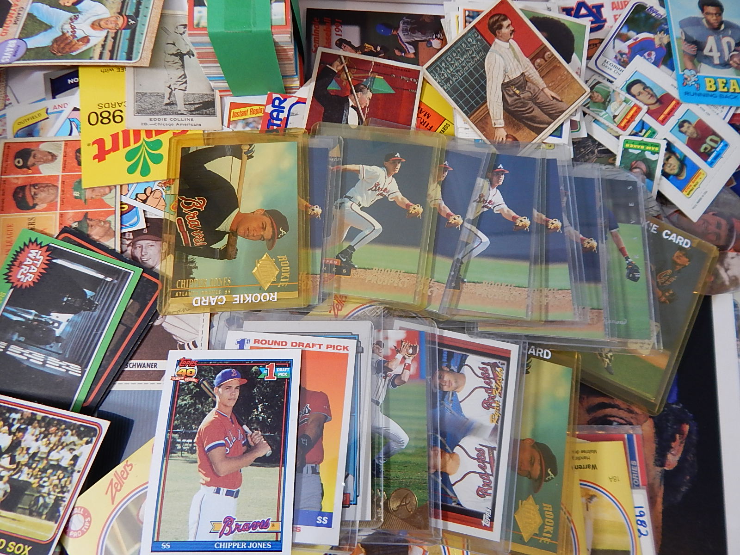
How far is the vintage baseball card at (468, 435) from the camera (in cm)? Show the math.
Opposite edges: (478, 338), (459, 533)
True size ≈ 9.3 cm
Size in the image = √((478 - 459)² + (533 - 338)²) = 196 px
Focal length ≈ 470 px
Depth = focal length · true size / size in the image = 470 · 9.3 / 196 = 22.3 cm
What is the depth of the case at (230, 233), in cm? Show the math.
Opposite edges: (239, 132), (239, 309)
True size ≈ 9.4 cm
Size in the image = 309 - 132 = 177 px
Depth = focal length · true size / size in the image = 470 · 9.4 / 177 = 25.0 cm
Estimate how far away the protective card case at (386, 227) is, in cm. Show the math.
Opposite edges: (378, 127), (378, 303)
True size ≈ 9.3 cm
Size in the image = 303 - 127 = 176 px
Depth = focal length · true size / size in the image = 470 · 9.3 / 176 = 24.8 cm
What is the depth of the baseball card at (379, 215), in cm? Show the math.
Opposite edges: (379, 126), (379, 303)
True size ≈ 9.4 cm
Size in the image = 303 - 126 = 177 px
Depth = focal length · true size / size in the image = 470 · 9.4 / 177 = 25.0 cm
